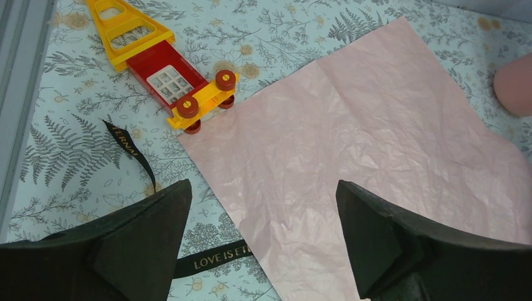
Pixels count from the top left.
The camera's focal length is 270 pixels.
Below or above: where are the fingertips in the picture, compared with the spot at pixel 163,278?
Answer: above
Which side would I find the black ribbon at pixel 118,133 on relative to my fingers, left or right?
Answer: left
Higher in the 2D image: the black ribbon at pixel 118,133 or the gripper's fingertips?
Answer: the black ribbon at pixel 118,133
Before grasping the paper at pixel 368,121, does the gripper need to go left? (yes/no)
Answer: no
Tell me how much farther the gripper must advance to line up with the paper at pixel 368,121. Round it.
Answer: 0.26 m
